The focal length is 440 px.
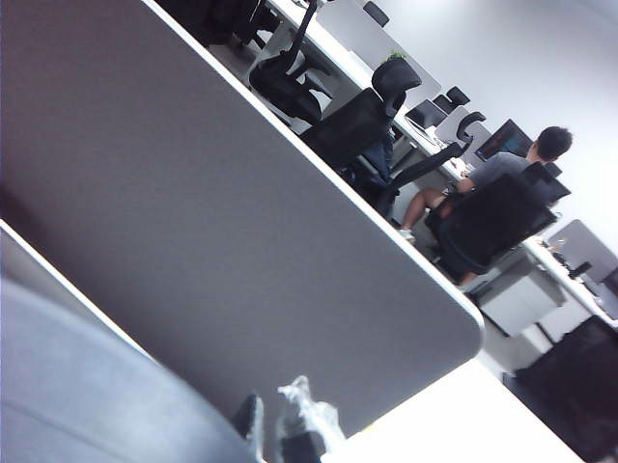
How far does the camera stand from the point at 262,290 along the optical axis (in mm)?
440

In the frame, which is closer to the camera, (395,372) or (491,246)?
(395,372)

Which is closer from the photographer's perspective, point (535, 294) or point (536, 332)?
point (535, 294)

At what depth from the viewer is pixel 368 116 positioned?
66.59 inches

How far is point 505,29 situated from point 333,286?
16.115 feet

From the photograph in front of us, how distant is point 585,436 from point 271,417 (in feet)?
7.180

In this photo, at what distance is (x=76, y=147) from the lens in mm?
448

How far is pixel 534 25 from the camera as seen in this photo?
4.327 metres

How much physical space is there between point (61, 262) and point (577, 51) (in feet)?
16.123

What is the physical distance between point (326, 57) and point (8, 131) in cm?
306.2

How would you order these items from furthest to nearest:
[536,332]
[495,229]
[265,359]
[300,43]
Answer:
[536,332] → [300,43] → [495,229] → [265,359]

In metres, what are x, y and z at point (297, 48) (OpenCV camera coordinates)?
(-0.119, -1.298, 3.148)

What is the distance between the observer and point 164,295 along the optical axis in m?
0.481

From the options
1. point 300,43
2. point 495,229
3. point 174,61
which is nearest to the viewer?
point 174,61

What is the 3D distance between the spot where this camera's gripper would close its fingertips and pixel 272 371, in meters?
0.398

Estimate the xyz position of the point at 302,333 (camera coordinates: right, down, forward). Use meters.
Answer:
(-0.012, 0.104, 0.444)

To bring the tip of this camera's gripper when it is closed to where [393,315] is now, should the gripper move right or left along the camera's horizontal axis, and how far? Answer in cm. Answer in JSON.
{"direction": "right", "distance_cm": 8.2}

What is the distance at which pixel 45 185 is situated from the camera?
47.7 cm

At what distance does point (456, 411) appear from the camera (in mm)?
948

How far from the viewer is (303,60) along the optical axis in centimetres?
336.0

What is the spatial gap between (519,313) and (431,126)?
5.407 ft

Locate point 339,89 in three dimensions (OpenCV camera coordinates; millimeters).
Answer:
(190, -1076, 3353)

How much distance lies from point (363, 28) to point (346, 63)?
0.854 metres

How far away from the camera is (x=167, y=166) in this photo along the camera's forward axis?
428 mm

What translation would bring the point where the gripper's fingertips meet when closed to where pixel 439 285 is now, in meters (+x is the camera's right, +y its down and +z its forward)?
(0.118, 0.011, 0.288)

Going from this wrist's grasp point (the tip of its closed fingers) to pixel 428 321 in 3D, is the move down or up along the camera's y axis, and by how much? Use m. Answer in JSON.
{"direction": "down", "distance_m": 0.046}

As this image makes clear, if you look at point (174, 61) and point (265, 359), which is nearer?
point (174, 61)
